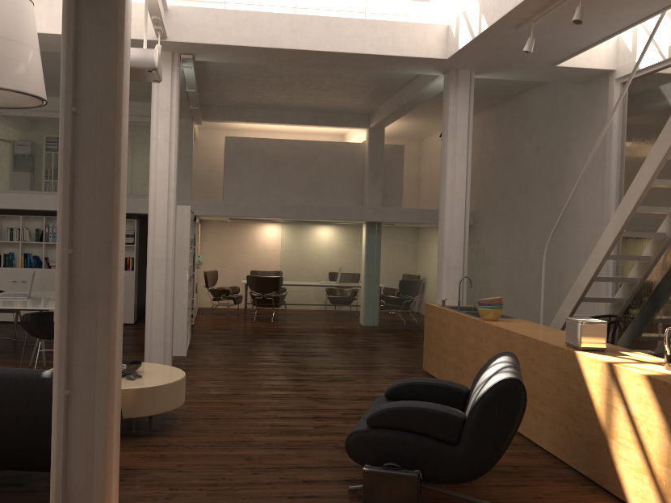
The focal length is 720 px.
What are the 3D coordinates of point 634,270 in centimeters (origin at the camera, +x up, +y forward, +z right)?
(-28, 1041, 426)

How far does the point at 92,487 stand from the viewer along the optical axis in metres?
4.82

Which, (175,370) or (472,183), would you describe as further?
(472,183)

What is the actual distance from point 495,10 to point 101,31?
582cm

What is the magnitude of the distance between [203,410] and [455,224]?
5.20m

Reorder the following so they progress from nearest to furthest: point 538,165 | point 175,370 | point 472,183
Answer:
1. point 175,370
2. point 538,165
3. point 472,183

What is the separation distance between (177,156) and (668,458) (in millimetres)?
8063

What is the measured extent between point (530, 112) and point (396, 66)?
13.8ft

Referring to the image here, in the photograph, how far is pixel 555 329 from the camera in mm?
8912

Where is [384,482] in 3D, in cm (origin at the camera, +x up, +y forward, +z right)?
(-188, 584, 40)

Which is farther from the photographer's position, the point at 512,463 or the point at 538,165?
the point at 538,165

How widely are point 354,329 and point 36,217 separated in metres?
8.00

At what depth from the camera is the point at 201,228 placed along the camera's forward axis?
21.3 meters

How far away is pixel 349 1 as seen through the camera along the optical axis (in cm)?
1179

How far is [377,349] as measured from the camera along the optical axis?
14468mm

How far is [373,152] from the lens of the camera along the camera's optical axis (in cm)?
1804

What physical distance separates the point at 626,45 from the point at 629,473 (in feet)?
24.1

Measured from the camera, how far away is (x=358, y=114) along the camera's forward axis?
17947mm

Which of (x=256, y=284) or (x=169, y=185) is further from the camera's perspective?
(x=256, y=284)

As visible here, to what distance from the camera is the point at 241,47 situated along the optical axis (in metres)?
10.6

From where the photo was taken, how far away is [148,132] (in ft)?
56.7

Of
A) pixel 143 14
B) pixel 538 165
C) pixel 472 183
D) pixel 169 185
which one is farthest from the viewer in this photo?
pixel 472 183

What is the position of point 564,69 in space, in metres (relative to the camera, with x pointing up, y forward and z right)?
(2.89, 11.49, 3.61)
